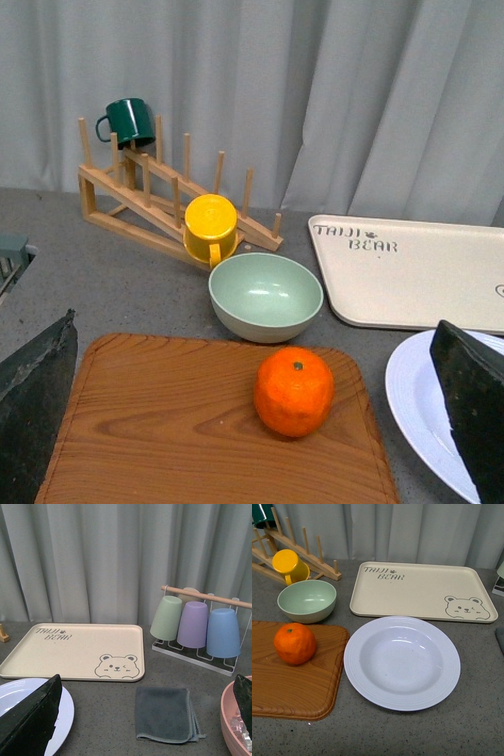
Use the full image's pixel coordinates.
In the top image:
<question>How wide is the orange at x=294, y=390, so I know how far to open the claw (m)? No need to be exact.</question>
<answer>0.07</answer>
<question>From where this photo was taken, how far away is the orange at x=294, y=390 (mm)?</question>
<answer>364</answer>
